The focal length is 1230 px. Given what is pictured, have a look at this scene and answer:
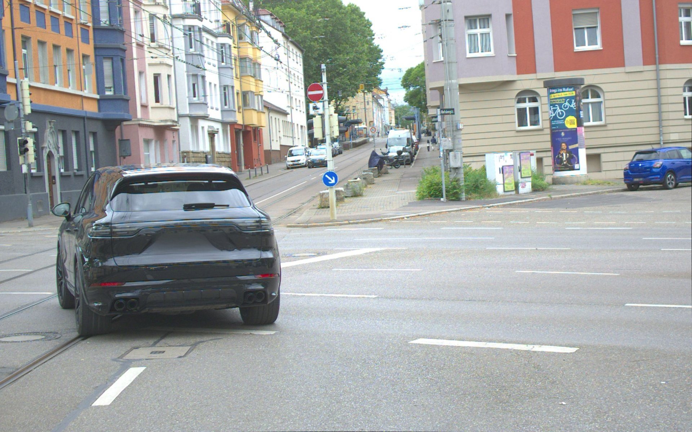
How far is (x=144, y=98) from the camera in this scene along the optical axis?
6631cm

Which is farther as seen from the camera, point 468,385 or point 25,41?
point 25,41

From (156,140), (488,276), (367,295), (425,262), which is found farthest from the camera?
(156,140)

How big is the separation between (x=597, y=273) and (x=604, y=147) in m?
37.8

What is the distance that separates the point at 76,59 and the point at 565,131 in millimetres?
21087

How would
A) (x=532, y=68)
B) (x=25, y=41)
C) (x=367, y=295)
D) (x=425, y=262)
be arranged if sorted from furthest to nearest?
(x=532, y=68), (x=25, y=41), (x=425, y=262), (x=367, y=295)

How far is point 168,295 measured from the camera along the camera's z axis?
35.1 ft

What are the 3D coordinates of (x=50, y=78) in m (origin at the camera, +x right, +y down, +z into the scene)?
(-11.77, -5.32, 49.58)

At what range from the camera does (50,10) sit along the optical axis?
166ft

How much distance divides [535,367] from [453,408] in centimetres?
157

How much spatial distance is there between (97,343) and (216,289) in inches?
53.9

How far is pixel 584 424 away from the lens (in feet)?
25.7

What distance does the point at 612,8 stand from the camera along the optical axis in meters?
53.2

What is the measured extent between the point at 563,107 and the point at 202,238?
1576 inches

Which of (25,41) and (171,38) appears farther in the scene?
(171,38)

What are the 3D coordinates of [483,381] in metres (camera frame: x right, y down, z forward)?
(1.05, 1.26, 9.26)

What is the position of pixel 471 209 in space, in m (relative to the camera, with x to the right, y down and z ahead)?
(3.57, -0.07, 34.40)

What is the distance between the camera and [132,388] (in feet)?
29.4

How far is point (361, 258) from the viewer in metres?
20.2

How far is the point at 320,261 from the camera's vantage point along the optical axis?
1966 cm

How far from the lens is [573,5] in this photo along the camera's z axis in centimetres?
5329

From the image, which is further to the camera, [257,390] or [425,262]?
[425,262]

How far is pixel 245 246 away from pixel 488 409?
11.6ft
